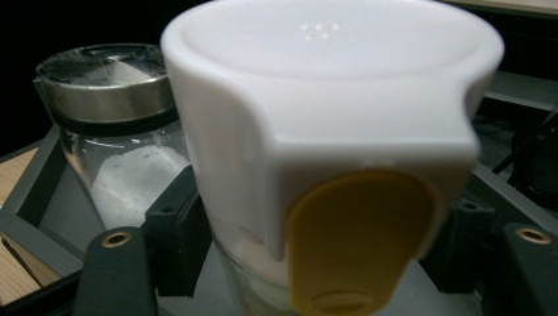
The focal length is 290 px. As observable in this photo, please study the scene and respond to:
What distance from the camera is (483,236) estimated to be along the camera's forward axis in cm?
7.1

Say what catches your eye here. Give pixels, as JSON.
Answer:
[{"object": "jar", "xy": [112, 138]}, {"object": "container", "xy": [329, 124]}]

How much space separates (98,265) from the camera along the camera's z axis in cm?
5.6

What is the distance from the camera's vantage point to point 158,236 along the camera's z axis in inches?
2.68
